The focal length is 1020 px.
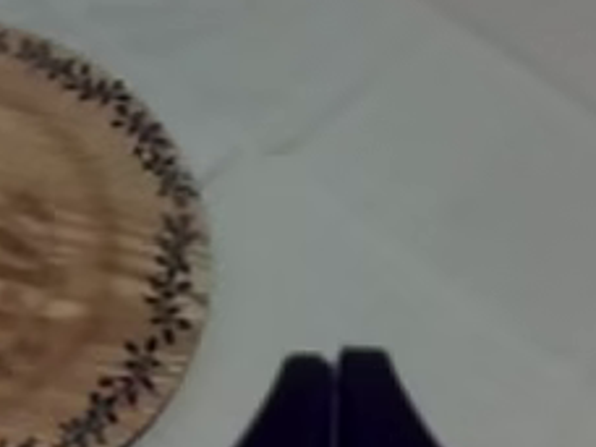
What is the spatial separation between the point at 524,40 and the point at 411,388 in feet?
0.885

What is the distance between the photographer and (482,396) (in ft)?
1.664

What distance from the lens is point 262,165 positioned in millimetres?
558

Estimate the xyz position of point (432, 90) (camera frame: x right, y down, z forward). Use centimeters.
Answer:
(8.4, -8.3, 62.6)

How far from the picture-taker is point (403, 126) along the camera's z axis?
0.601 m

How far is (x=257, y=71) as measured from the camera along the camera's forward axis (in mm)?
598

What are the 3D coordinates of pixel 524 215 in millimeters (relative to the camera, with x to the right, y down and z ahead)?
(132, -4, 584)

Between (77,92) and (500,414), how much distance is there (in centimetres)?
28.3

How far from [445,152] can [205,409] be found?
224 mm

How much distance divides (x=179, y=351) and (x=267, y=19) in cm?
24.6

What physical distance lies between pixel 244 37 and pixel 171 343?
8.72 inches

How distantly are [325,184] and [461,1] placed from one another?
18.8 cm

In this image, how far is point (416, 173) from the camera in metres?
0.584

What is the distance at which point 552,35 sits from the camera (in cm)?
64.0

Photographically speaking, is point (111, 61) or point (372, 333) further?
point (111, 61)

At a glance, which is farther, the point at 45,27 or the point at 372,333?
the point at 45,27

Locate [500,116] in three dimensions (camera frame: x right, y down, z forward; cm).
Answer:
(12.7, -6.7, 62.6)

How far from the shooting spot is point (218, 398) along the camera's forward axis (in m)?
0.472

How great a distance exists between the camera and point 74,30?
58.2 centimetres

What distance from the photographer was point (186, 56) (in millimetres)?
592
